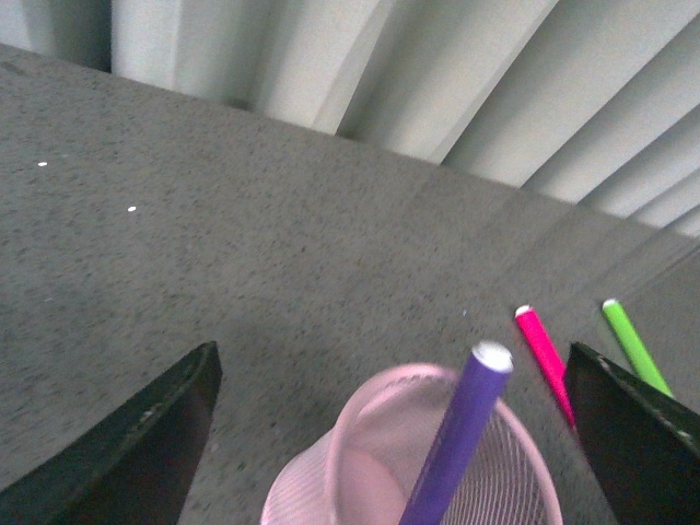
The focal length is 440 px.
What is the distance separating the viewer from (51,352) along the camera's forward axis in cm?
20.2

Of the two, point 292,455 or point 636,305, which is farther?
point 636,305

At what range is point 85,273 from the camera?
9.15 inches

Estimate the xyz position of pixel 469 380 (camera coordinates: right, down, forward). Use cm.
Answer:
(3.3, 3.1, 12.2)

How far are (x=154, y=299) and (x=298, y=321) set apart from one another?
0.274 ft

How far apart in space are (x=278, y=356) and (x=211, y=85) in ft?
0.860

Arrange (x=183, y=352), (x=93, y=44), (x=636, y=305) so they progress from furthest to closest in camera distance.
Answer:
(x=636, y=305), (x=93, y=44), (x=183, y=352)

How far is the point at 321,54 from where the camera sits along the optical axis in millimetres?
359

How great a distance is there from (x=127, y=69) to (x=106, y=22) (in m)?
0.040

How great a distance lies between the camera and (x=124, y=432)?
0.069 metres

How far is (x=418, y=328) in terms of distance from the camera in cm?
31.5

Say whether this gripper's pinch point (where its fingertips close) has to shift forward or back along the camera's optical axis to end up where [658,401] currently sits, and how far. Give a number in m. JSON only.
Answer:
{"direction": "back", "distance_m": 0.024}

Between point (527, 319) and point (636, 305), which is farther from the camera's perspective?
point (636, 305)

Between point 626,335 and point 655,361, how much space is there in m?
0.044

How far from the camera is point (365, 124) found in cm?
46.0

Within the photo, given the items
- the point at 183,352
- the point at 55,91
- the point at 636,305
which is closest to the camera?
the point at 183,352

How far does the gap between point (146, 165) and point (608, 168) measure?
1.729 ft

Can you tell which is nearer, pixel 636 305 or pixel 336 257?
pixel 336 257

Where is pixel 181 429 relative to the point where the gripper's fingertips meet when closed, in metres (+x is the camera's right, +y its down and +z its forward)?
(-0.040, 0.008, -0.021)

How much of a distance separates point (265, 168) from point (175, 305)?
149mm

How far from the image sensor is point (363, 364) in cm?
27.4

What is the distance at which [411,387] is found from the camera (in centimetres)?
17.4

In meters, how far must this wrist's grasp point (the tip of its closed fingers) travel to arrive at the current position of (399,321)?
0.212

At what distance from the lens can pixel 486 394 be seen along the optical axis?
11.9 cm

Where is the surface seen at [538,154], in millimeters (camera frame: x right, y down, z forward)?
(218, -132, 503)

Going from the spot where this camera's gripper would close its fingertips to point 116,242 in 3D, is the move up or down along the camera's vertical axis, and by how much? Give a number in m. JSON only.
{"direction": "up", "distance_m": 0.037}

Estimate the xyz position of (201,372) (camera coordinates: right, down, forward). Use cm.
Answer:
(-3.0, 2.1, 8.8)
